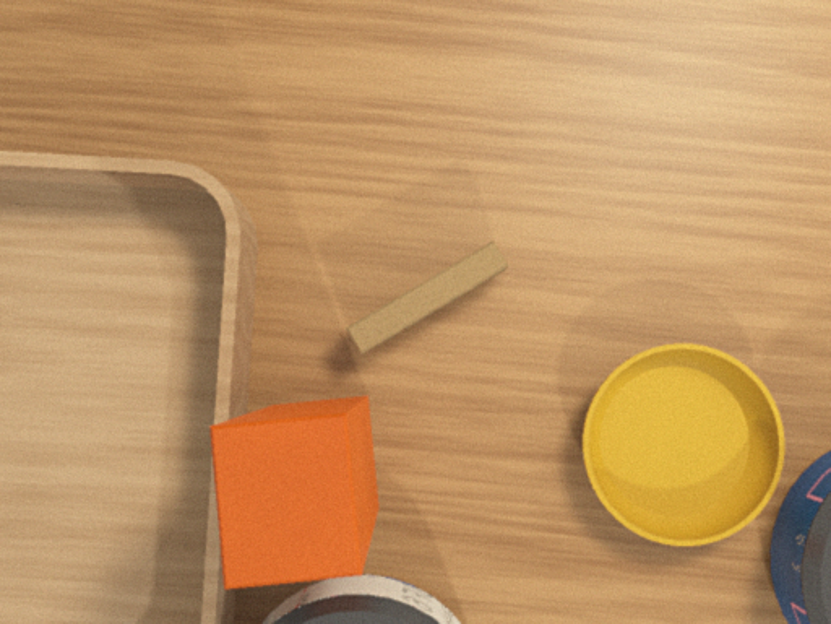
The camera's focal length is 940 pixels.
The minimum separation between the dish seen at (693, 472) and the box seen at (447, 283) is 49 mm.
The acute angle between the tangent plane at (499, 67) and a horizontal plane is 0 deg.
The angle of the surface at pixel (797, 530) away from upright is 0 deg.
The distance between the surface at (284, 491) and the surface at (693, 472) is 159 mm.
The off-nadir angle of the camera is 3 deg.
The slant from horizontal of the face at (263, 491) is 0 deg.
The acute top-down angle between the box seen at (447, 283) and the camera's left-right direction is 31 deg.
